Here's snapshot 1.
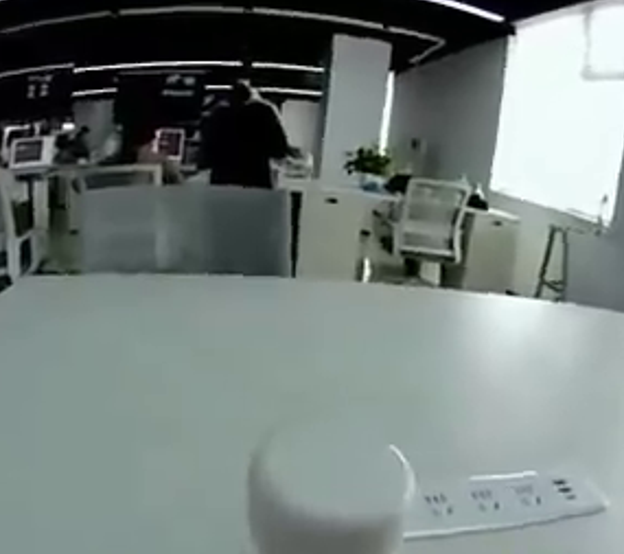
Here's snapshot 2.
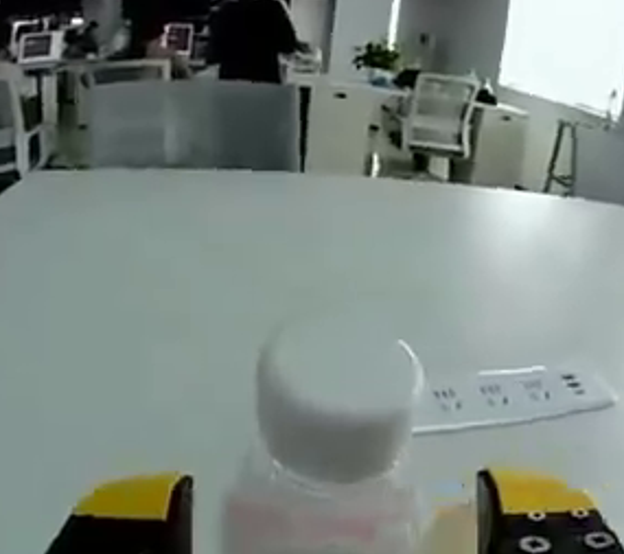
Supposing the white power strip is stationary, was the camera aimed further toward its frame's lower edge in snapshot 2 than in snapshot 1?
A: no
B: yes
B
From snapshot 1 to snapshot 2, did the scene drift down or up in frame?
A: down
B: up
B
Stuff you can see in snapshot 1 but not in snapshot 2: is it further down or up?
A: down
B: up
B
